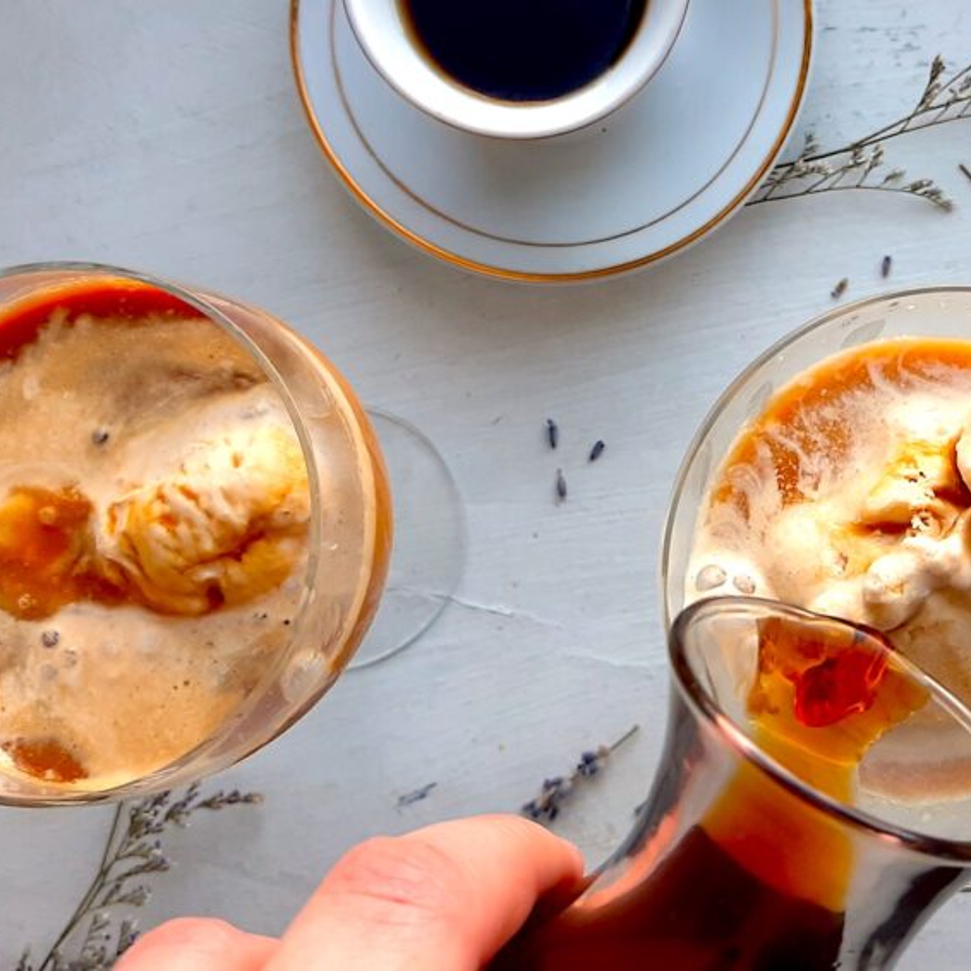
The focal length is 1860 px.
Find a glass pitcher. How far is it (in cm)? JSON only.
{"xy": [793, 808], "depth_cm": 27.4}
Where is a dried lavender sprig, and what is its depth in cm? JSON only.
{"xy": [126, 879], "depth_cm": 41.2}
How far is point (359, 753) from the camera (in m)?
0.411
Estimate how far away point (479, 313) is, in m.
0.412
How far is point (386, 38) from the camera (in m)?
0.384
